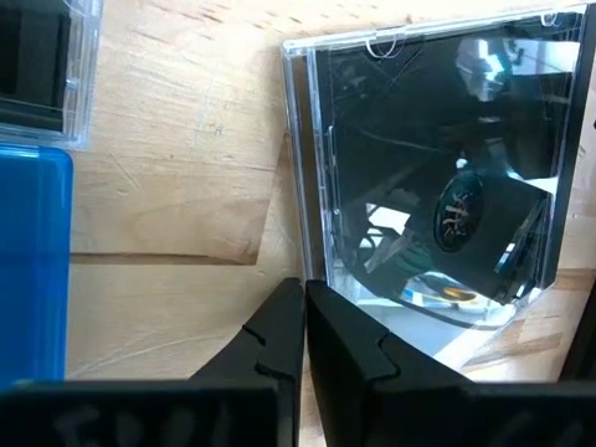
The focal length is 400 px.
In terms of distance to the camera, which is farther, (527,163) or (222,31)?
(527,163)

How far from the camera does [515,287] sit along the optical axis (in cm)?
18.9

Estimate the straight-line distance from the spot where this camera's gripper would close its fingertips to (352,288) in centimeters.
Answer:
1.8

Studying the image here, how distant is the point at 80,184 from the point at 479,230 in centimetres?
13.8

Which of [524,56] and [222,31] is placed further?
[524,56]

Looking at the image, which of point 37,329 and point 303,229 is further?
point 303,229

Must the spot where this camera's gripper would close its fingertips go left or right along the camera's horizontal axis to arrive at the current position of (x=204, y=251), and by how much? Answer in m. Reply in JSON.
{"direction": "left", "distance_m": 0.023}

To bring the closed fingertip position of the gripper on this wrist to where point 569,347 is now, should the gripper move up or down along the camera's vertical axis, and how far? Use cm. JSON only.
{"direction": "down", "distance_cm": 6.4}

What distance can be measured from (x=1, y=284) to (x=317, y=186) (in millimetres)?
71

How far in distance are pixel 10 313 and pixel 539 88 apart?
17.4cm

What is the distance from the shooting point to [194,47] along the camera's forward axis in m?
0.077

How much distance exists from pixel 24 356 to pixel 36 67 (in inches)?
1.94

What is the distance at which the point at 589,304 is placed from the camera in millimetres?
282

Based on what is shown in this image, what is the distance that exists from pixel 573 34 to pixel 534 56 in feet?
0.075

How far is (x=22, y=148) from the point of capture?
0.058 m

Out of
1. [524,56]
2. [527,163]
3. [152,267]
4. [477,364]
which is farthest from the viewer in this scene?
[477,364]

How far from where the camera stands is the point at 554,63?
152mm

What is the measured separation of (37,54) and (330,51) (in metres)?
0.062

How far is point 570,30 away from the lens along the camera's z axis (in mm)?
152

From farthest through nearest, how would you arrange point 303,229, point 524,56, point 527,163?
point 527,163, point 524,56, point 303,229

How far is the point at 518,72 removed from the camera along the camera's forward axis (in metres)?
0.142

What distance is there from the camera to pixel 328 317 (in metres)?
0.081

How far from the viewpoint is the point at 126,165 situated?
7.5 centimetres

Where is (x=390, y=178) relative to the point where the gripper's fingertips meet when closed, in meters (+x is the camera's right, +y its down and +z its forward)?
(0.025, -0.033, 0.009)

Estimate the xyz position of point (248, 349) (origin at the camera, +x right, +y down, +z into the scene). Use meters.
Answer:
(-0.008, 0.021, 0.066)

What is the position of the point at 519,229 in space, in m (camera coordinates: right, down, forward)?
(0.092, 0.002, 0.174)

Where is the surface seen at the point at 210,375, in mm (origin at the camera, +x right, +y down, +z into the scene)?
(-13, 22, 57)
